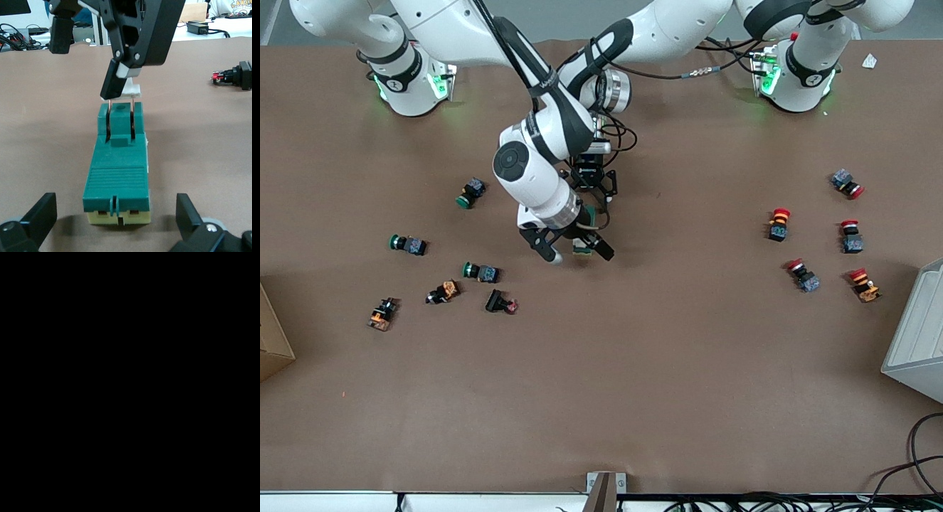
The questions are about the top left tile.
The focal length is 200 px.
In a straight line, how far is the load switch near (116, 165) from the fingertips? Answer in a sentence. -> The Euclidean distance from the gripper fingertips to the load switch near (116, 165) is 3.8 centimetres.
